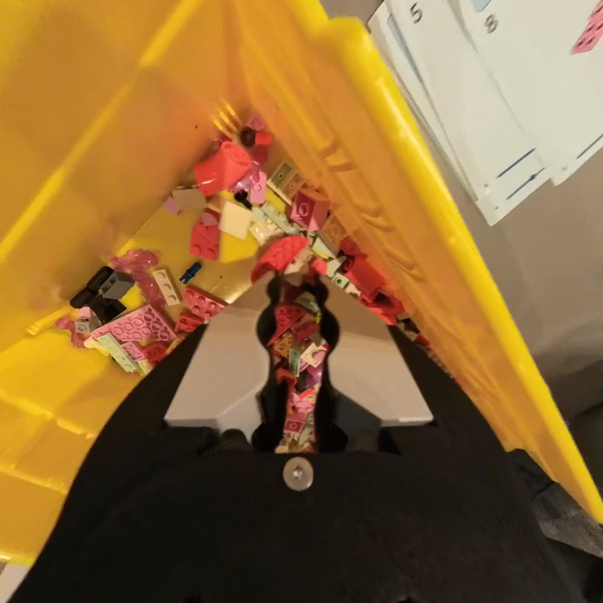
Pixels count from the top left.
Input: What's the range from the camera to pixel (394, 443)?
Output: 6.0 cm.
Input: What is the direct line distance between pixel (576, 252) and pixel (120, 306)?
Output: 31.0 cm.
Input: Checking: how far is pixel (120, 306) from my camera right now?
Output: 16.5 cm.
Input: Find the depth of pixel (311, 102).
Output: 6.7 cm.
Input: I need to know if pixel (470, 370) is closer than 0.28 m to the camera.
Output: Yes.
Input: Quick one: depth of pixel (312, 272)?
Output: 15.0 cm.
